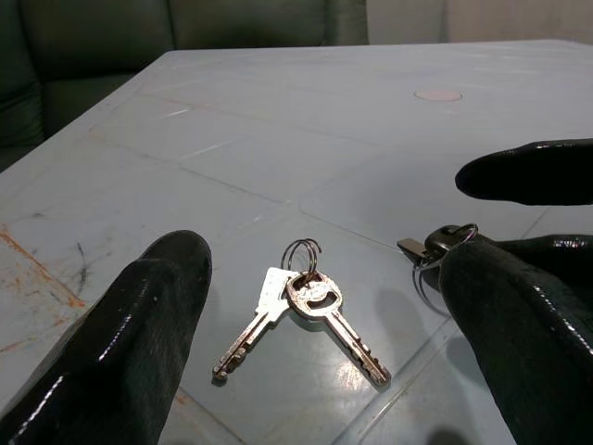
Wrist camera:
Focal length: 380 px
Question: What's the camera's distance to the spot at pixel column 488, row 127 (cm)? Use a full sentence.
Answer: The spot at pixel column 488, row 127 sits 31.2 cm from the camera.

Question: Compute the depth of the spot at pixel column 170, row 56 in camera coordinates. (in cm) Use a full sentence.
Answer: The camera is separated from the spot at pixel column 170, row 56 by 66.3 cm.

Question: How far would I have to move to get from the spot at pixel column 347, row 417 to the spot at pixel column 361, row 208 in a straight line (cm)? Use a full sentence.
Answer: The distance of the spot at pixel column 347, row 417 from the spot at pixel column 361, row 208 is about 12.0 cm.

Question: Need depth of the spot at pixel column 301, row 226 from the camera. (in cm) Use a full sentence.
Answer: The distance from the camera to the spot at pixel column 301, row 226 comes out to 19.7 cm.

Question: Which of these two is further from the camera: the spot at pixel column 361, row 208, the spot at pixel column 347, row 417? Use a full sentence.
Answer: Of the spot at pixel column 361, row 208 and the spot at pixel column 347, row 417, the more remote from the camera is the spot at pixel column 361, row 208.

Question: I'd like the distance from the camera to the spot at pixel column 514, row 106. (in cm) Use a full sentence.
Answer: The estimated depth of the spot at pixel column 514, row 106 from the camera is 36.0 cm.

